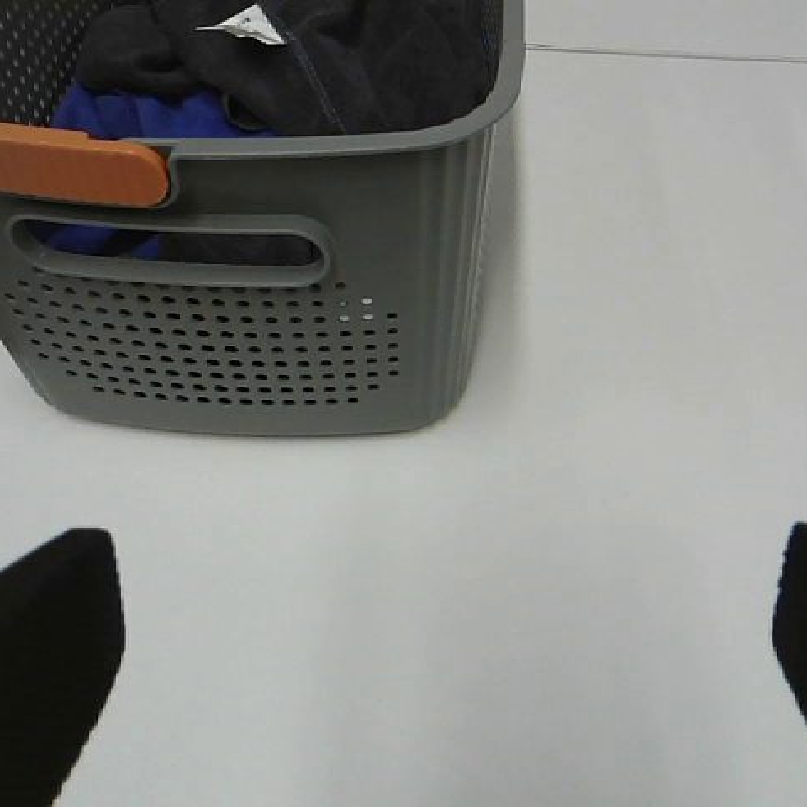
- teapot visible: no
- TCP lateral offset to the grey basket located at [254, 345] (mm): 82 to the left
